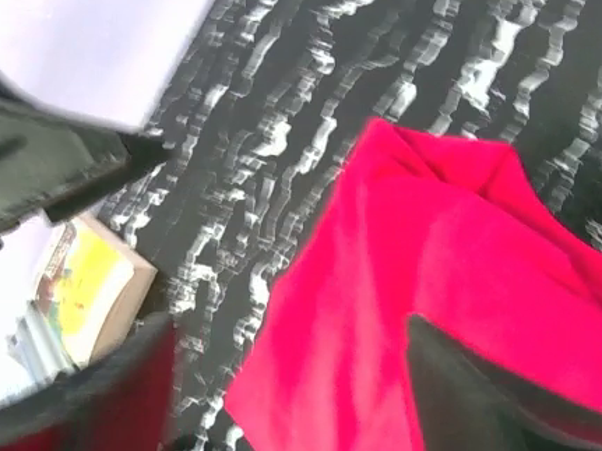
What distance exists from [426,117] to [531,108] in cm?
7.4

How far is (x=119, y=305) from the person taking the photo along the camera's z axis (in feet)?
1.776

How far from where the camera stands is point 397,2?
45.6 centimetres

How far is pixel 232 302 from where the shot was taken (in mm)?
467

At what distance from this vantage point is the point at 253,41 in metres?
0.575

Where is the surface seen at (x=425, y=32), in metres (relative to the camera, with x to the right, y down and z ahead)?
(0.095, -0.147, 0.426)

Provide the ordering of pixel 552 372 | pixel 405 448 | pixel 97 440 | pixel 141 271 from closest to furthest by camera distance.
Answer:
pixel 97 440 < pixel 552 372 < pixel 405 448 < pixel 141 271

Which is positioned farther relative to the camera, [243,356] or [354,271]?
[243,356]

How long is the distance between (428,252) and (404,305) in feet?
0.111

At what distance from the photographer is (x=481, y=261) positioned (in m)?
0.282

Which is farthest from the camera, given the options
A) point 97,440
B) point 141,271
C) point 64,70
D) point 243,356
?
point 64,70

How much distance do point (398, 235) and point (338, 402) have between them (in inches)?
4.30

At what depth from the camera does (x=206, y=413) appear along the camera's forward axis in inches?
17.54

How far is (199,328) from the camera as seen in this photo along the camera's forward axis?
48.5cm

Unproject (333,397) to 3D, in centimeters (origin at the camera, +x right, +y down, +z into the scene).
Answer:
(2.0, 10.6, 33.4)

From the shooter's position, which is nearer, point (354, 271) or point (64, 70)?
point (354, 271)

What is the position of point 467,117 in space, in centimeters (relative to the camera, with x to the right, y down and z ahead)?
(11.3, -7.3, 37.7)

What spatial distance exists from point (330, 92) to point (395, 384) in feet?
0.860

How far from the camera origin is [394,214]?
338 millimetres

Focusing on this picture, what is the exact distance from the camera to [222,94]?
22.88 inches

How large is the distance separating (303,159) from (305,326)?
0.161 metres

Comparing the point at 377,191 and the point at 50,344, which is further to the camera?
the point at 50,344

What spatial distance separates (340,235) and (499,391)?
287 mm
